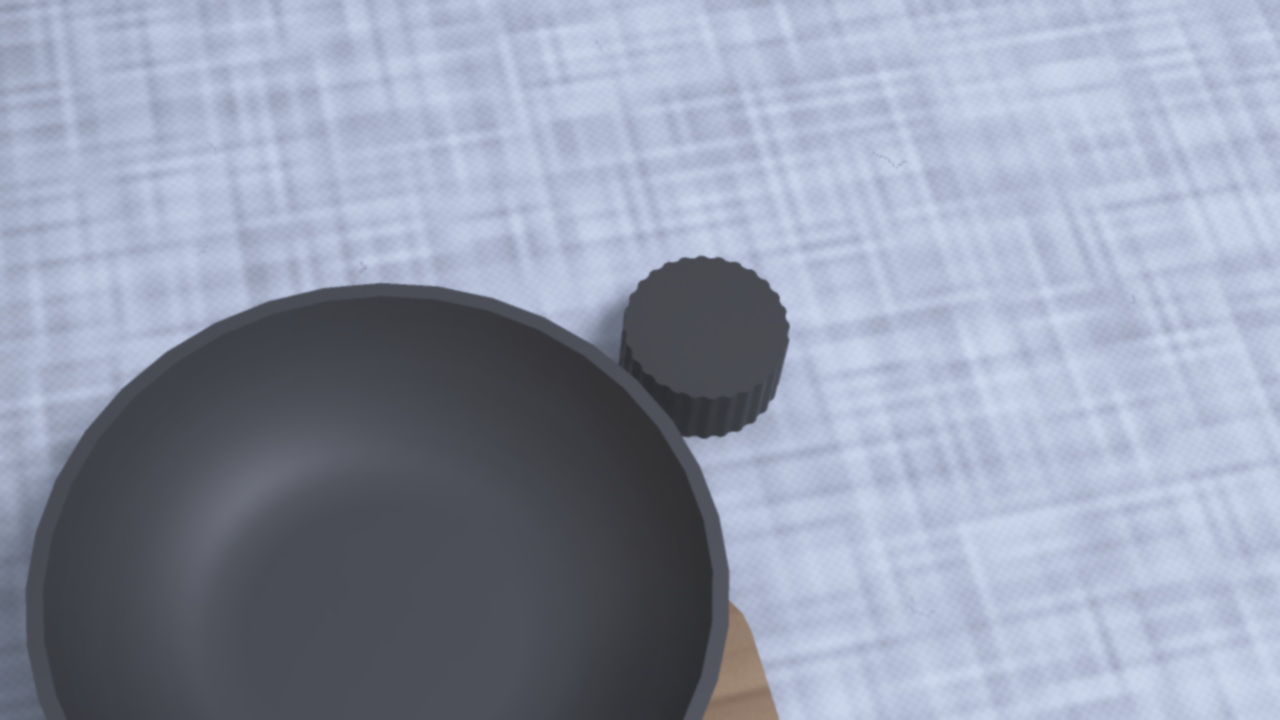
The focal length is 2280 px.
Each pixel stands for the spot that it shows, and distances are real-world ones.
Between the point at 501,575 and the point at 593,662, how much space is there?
25mm

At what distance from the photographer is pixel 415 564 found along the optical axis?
0.430 m

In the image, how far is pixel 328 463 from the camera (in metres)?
0.438

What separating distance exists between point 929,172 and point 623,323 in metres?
0.084

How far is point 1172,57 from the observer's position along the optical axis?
0.513m

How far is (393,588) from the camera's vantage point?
1.401 feet

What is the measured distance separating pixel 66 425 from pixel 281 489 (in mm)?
47

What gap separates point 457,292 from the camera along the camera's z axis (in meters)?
0.435

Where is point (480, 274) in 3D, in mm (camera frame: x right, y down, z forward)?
(-33, -18, 471)

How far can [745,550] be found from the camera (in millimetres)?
444

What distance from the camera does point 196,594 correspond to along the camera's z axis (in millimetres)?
422

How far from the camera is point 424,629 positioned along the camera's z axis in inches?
16.66

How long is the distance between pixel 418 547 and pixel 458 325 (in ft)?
0.141

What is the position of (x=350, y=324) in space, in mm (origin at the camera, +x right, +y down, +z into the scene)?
(-55, -7, 435)

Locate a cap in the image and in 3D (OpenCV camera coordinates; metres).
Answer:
(706,343), at (0.013, -0.003, 0.447)

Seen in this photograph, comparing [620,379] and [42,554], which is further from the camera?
[620,379]

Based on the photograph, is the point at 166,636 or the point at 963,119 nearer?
the point at 166,636

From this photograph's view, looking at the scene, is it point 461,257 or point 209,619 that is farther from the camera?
point 461,257
